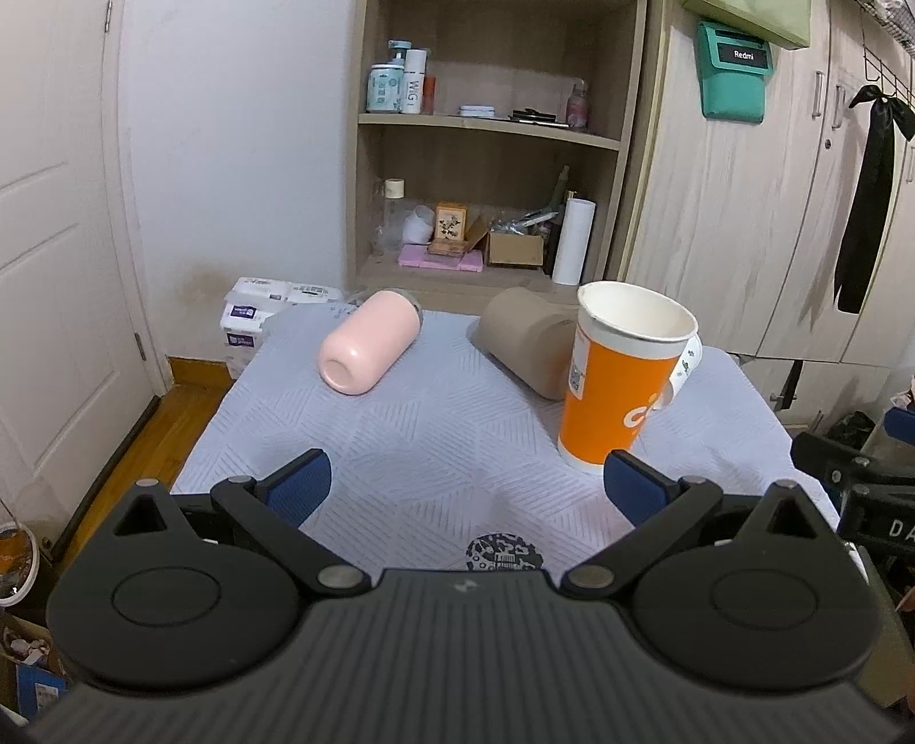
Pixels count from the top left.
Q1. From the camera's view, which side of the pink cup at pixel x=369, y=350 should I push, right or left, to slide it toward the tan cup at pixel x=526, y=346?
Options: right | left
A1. left

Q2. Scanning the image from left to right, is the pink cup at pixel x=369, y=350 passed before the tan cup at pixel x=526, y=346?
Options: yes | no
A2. yes

